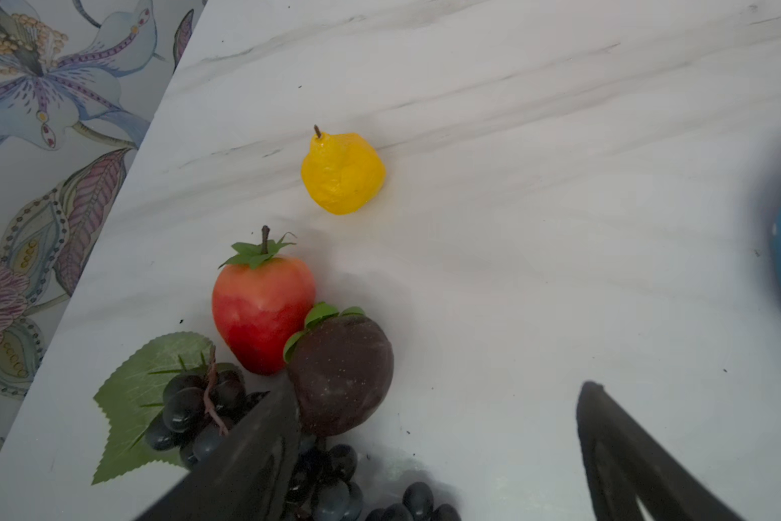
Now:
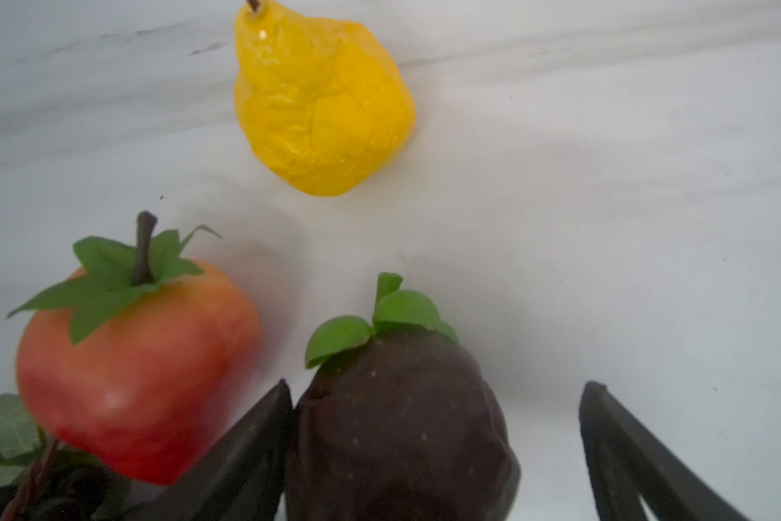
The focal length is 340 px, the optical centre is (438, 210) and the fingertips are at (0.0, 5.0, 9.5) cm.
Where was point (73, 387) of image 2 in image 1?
[243, 297]
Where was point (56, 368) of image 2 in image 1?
[234, 290]
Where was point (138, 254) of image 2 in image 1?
[262, 244]
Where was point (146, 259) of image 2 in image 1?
[266, 246]
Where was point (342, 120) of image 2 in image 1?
[353, 175]
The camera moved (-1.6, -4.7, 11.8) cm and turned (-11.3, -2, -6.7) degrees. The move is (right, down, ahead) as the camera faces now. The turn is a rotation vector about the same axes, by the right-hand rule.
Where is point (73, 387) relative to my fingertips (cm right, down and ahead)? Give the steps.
Match in image 1: (243, 297)
Lens distortion: small
Without the rotation = (243, 297) rotated by (11.3, 2, 6.7) degrees = (258, 206)
Disparity in x = 258 - 73 = 185 px
Pixels from centre = 258 - 438 = -180 px
Depth = (focal length * move right - pixels from centre * move ahead) / disparity = (340 * (-1.6) - (-180) * 11.8) / 185 = (-544 - (-2124)) / 185 = 1580 / 185 = 8.5 cm
Right of the camera ≈ -9.2 cm
Down from the camera ≈ 4.2 cm
Offset = (right, down, depth) - fingertips = (-9.2, 4.2, 8.5) - (0.0, 5.0, 9.5) = (-9.2, -0.8, -1.0) cm
Between the fingers? no
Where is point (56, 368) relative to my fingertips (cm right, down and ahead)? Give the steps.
Match in image 1: (234, 290)
Lens distortion: small
Without the rotation = (234, 290) rotated by (11.3, 2, 6.7) degrees = (250, 198)
Disparity in x = 250 - 56 = 194 px
Pixels from centre = 250 - 438 = -188 px
Depth = (focal length * move right - pixels from centre * move ahead) / disparity = (340 * (-1.6) - (-188) * 11.8) / 194 = (-544 - (-2218.4)) / 194 = 1674.4 / 194 = 8.6 cm
Right of the camera ≈ -9.7 cm
Down from the camera ≈ 3.8 cm
Offset = (right, down, depth) - fingertips = (-9.7, 3.8, 8.6) - (0.0, 5.0, 9.5) = (-9.7, -1.2, -0.9) cm
Between the fingers? no
